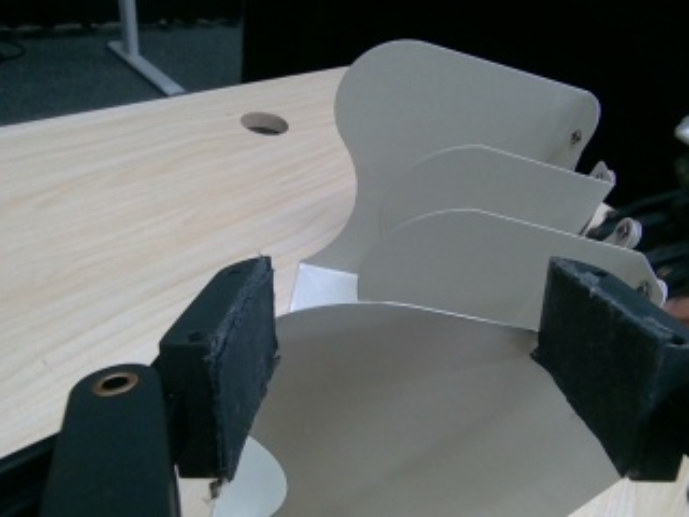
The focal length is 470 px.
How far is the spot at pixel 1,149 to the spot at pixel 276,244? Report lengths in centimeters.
About 23.2 cm.
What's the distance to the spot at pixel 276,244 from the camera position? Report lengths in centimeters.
36.4 cm or so.
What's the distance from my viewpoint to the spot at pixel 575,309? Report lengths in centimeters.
Close to 8.8 cm.
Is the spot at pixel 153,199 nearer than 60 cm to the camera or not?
yes
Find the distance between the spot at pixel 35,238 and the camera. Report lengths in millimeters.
320 mm, roughly.
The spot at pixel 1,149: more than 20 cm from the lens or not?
yes
